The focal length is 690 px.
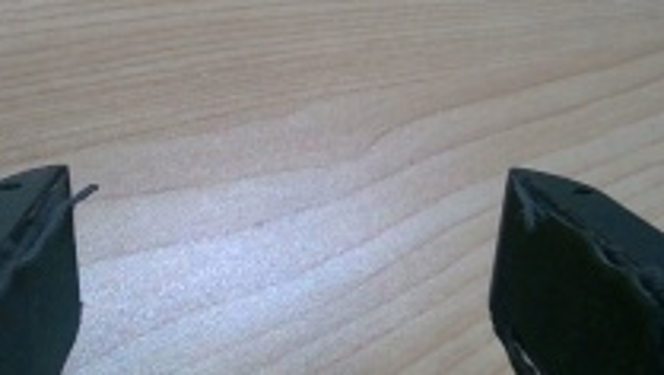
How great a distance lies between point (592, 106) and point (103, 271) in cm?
16.8

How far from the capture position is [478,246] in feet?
0.578

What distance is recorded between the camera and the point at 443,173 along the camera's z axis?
0.184 metres

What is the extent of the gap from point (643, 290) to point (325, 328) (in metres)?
0.077

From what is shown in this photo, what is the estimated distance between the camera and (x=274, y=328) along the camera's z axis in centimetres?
13.8

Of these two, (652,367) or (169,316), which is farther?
(169,316)

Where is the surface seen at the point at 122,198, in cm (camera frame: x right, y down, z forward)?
(-4.3, 0.2, 13.8)

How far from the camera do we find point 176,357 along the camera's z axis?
126 millimetres

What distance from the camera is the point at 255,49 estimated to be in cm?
17.7

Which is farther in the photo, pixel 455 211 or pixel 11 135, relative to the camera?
pixel 455 211

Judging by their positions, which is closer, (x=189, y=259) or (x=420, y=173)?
(x=189, y=259)

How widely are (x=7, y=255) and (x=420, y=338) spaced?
100 mm

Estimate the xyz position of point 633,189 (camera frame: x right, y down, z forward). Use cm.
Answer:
(8.9, 0.1, 21.8)

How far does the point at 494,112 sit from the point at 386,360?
0.298 ft

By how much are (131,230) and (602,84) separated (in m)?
0.171

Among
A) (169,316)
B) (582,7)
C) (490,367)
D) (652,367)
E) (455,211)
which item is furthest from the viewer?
(582,7)

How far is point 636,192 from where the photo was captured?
0.716 ft

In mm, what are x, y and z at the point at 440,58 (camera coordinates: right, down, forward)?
(31, -37, 209)

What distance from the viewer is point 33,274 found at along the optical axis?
0.258 feet

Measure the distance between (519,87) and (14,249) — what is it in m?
0.174

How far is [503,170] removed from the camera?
196 mm

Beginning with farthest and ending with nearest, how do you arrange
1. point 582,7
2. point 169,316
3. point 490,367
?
1. point 582,7
2. point 490,367
3. point 169,316

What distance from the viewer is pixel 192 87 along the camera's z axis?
162 millimetres
